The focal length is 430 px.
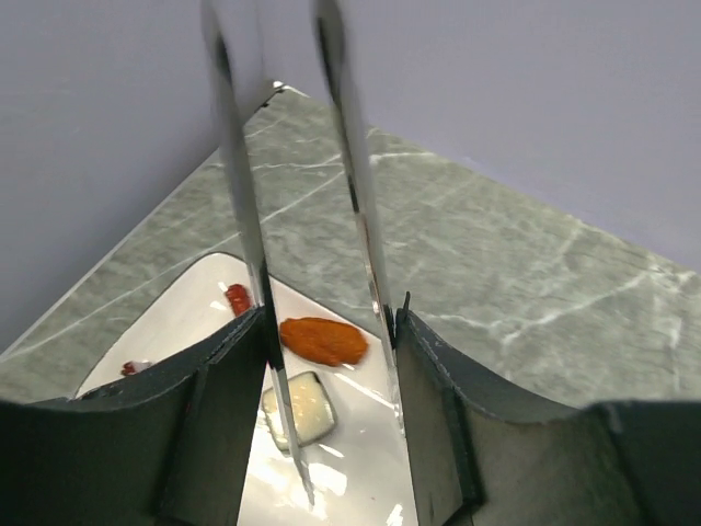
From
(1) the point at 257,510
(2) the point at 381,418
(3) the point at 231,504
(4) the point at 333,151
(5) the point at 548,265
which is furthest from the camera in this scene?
(4) the point at 333,151

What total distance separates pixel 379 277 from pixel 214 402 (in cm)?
28.6

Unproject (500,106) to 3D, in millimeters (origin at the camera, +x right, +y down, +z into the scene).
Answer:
(135, -142, 380)

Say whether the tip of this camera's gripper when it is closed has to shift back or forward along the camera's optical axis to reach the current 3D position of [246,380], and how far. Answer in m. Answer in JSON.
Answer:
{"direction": "back", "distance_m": 0.032}

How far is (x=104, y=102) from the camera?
0.329 m

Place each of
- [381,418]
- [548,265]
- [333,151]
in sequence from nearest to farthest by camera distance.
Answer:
[381,418] < [548,265] < [333,151]

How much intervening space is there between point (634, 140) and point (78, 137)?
43.6 cm

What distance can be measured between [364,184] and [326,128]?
0.083 meters

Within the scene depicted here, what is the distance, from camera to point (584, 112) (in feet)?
1.133

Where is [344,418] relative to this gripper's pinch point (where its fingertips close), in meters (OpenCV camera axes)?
(0.003, 0.088, 0.148)

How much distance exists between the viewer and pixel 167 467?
0.067 meters

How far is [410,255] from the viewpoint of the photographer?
1.245 ft

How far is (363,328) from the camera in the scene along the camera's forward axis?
1.125ft

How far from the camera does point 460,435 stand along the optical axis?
0.064 m

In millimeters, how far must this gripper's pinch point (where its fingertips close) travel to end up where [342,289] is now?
210

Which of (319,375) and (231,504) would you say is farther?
(319,375)

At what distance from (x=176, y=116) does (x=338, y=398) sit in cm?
29.9

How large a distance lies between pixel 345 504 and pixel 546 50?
358mm

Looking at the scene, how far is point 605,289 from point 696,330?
3.06 inches

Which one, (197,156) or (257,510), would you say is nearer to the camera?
(257,510)

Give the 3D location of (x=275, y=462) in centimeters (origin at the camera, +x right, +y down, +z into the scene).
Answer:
(-4.8, 13.0, 28.1)

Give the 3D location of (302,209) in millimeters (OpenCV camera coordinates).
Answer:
(-43, -52, 399)

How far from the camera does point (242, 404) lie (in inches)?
4.48

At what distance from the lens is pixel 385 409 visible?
29.8cm

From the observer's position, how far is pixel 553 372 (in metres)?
0.333

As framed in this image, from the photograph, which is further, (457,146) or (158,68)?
(457,146)

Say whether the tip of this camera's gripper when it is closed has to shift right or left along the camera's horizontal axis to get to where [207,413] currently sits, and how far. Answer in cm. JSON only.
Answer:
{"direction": "left", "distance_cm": 2.3}
